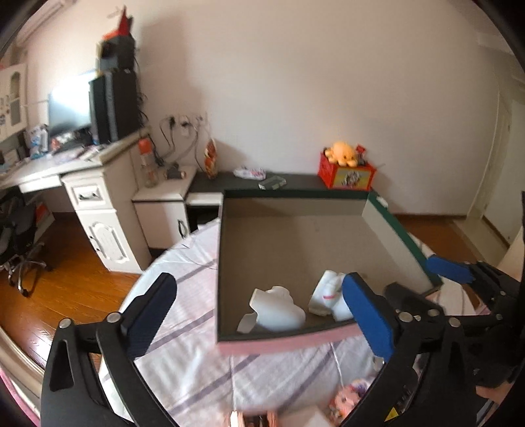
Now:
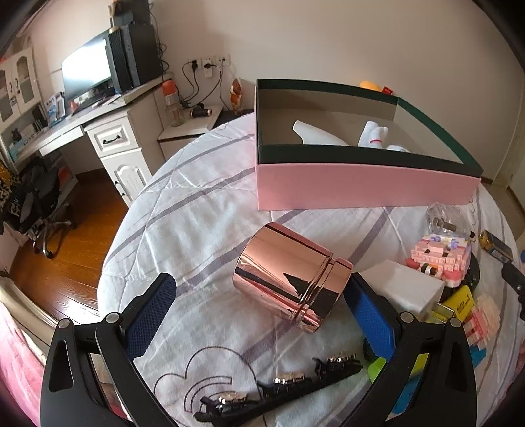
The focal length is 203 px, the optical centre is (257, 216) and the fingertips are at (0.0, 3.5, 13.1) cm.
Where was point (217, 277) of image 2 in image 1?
[193, 409]
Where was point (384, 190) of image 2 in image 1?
[331, 337]
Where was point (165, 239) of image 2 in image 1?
[150, 377]
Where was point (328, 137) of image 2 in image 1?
[280, 311]
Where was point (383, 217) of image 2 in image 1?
[328, 355]
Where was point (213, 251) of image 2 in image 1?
[188, 390]
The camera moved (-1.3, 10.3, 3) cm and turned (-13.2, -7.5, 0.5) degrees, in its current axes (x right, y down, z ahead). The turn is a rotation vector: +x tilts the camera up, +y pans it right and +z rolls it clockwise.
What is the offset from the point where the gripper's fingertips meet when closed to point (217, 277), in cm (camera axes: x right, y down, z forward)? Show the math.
Match in image 1: (193, 409)
Lens distortion: too large to triangulate
Depth ≈ 12.3 cm
Right of the camera ≈ -2.6 cm
Down from the camera ≈ 3.9 cm
From the fingertips = (right, down, depth) - fingertips = (-2.6, 3.9, 12.3) - (0.0, 3.5, 13.1) = (-2.6, 0.4, -0.8) cm
Would closing now pinch that exact spot? maybe
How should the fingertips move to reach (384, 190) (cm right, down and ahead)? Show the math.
Match in image 1: (331, 337)
Lens distortion: too large to triangulate
Depth ≈ 14.5 cm
Right of the camera ≈ 10.7 cm
Down from the camera ≈ -2.2 cm
From the fingertips = (right, down, depth) - fingertips = (10.7, -2.2, 14.5) - (0.0, 3.5, 13.1) = (10.7, -5.7, 1.4) cm
Would closing now pinch that exact spot? no
